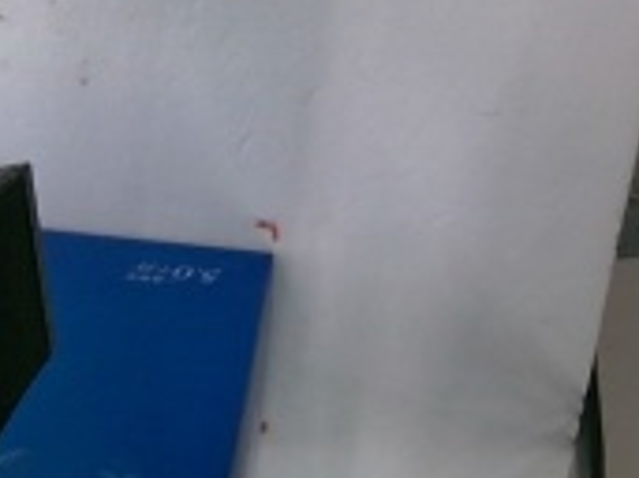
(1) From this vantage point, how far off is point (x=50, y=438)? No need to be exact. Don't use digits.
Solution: Twenty-two centimetres.
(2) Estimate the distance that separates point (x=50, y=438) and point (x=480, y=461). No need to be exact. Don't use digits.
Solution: Twenty-three centimetres.
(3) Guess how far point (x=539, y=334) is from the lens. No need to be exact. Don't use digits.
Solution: Thirty-six centimetres.
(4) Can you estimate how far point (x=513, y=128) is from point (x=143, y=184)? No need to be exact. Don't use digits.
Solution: Fifteen centimetres.
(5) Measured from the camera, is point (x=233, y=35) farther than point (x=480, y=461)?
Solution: No.
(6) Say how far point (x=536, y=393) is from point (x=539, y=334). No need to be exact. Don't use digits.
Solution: Three centimetres.
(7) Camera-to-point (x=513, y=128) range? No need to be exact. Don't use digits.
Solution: Thirty-two centimetres.
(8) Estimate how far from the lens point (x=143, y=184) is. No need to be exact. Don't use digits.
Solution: Thirty-four centimetres.
